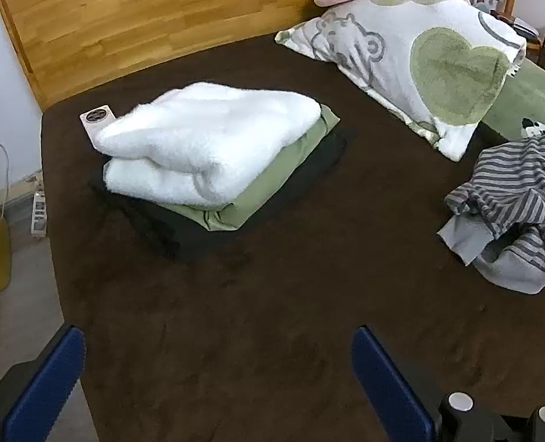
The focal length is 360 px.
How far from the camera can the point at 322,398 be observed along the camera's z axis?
1.423 feet

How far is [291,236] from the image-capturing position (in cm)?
59.2

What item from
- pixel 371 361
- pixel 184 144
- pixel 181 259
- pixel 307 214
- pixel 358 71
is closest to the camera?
pixel 371 361

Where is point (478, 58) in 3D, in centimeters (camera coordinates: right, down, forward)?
(49.0, -36.8, 66.3)

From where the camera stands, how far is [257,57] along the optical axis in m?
0.947

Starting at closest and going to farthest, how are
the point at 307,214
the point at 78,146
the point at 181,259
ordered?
the point at 181,259
the point at 307,214
the point at 78,146

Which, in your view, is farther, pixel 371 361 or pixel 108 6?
pixel 108 6

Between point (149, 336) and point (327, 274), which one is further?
point (327, 274)

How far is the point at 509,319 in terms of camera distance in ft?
1.654

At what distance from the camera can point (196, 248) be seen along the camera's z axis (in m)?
0.566

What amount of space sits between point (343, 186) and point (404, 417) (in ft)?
1.985

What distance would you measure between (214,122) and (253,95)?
172mm

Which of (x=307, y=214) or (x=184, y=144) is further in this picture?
(x=307, y=214)

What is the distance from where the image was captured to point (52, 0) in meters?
0.650

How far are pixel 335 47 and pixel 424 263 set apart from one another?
0.640 metres

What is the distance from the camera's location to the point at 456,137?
723 mm

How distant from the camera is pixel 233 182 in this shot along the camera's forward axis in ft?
1.428

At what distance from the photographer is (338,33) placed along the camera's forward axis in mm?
879

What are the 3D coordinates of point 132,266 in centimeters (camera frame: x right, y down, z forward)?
(-22.2, 7.4, 54.0)

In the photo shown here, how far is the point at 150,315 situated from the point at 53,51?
0.750 meters

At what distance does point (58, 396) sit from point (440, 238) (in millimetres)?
637

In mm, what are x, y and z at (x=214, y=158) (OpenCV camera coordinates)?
(-68, -75, 422)

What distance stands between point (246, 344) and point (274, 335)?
1.66 inches
